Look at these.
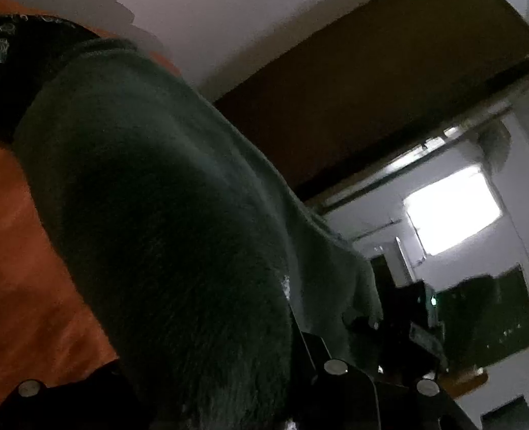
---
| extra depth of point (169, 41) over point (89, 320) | 57.7 cm |
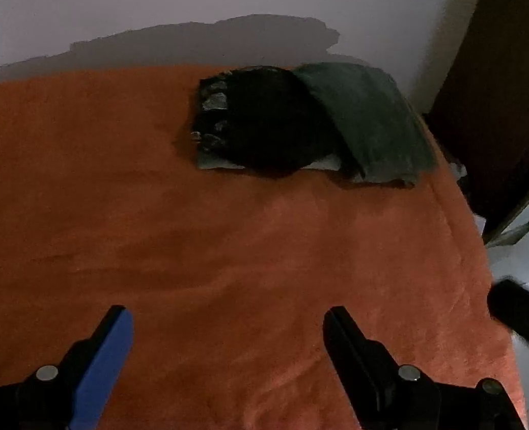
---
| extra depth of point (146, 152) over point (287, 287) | 11.6 cm |
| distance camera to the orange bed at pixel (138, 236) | 49.5 cm |
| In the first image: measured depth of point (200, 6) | 88.4 cm |
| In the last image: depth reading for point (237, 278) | 48.4 cm |
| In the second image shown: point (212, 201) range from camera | 55.8 cm |
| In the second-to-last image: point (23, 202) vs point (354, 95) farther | point (354, 95) |
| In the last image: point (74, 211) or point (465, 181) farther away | point (465, 181) |
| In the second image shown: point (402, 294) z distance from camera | 50.9 cm |
